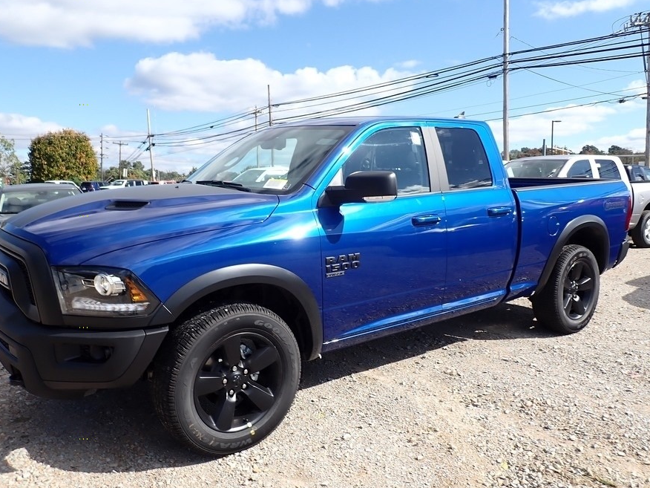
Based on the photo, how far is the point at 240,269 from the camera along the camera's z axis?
2.78 meters

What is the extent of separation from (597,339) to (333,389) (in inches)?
110

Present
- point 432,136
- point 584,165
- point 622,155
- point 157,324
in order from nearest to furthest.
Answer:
point 157,324, point 432,136, point 584,165, point 622,155

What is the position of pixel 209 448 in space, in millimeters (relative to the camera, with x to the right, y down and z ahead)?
(-624, 1103, 2794)

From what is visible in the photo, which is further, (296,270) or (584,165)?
(584,165)

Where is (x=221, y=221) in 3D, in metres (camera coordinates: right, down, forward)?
(-0.57, -0.12, 2.81)

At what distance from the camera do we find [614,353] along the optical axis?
456cm

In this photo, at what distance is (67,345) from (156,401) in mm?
529

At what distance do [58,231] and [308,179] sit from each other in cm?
146

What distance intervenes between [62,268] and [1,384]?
194 cm

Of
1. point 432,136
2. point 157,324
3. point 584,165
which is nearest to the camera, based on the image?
point 157,324

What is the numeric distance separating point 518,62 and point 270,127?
19963mm

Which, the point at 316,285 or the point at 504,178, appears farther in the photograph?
the point at 504,178

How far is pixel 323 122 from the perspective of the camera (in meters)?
3.84

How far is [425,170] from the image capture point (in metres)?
3.87

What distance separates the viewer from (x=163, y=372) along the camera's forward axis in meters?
2.64

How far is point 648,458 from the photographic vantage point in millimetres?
2911

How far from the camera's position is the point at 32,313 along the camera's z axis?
2.56 meters

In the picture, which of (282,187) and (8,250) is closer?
(8,250)

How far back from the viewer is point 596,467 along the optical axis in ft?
9.26

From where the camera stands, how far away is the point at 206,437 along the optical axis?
9.09ft

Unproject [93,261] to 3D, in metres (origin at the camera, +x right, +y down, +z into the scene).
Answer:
(-1.11, 0.08, 2.45)

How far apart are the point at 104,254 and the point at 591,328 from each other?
4.76 m
